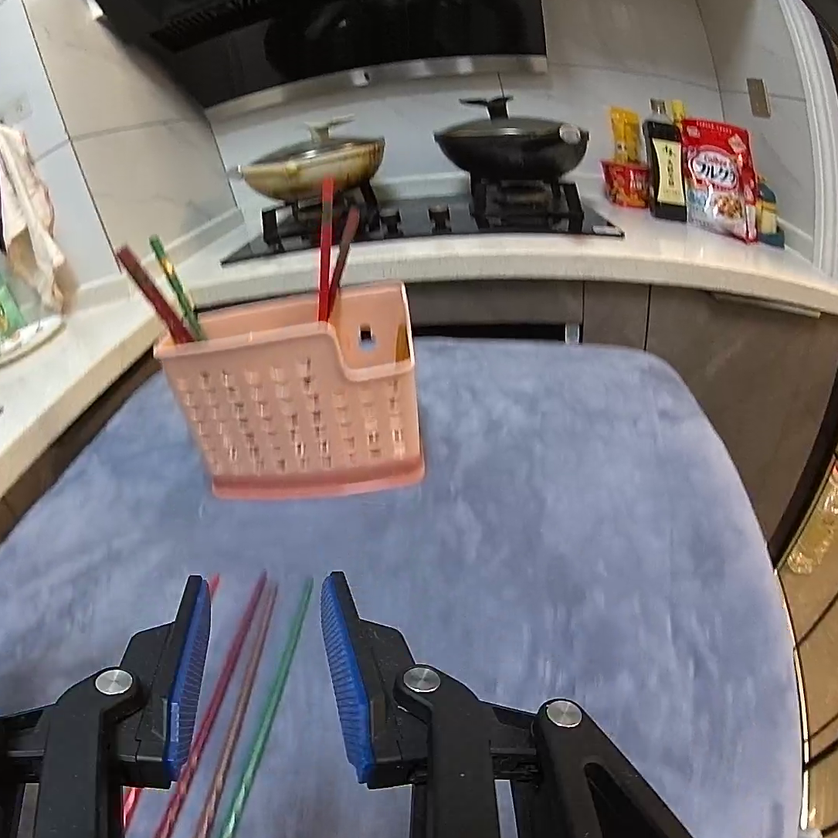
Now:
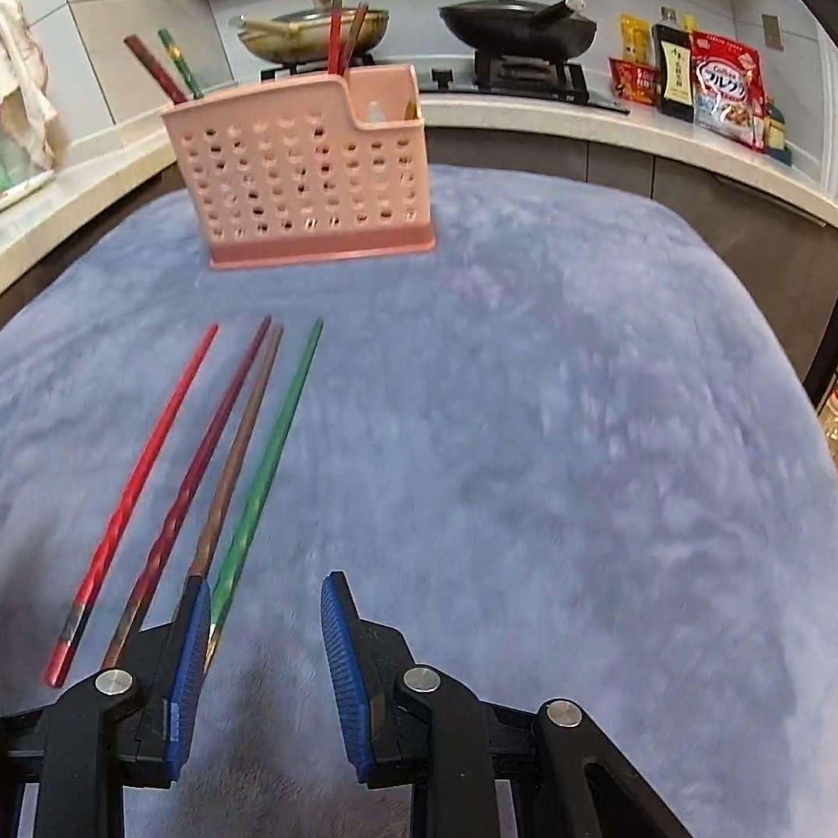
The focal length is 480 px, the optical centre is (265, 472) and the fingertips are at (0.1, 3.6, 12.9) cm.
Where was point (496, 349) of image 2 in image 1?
[467, 616]
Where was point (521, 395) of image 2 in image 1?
[482, 667]
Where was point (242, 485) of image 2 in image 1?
[240, 751]
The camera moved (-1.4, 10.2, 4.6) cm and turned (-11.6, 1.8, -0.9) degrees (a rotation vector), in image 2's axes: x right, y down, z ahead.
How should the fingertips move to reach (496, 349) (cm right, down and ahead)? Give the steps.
Same point in image 1: (467, 616)
Lens distortion: too large to triangulate
Depth by eye ≈ 24.1 cm
Right of the camera ≈ 13.0 cm
Down from the camera ≈ -6.9 cm
From the fingertips = (right, down, depth) − fingertips = (13.0, -6.9, 24.1) − (0.1, 3.6, 12.9) = (12.9, -10.5, 11.2) cm
Is that point where the fingertips would close? no
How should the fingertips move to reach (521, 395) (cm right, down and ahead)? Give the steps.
Same point in image 1: (482, 667)
Lens distortion: too large to triangulate
Depth by eye ≈ 21.6 cm
Right of the camera ≈ 13.0 cm
Down from the camera ≈ -3.9 cm
From the fingertips = (right, down, depth) − fingertips = (13.0, -3.9, 21.6) − (0.1, 3.6, 12.9) = (12.9, -7.5, 8.7) cm
Is that point where the fingertips would close? no
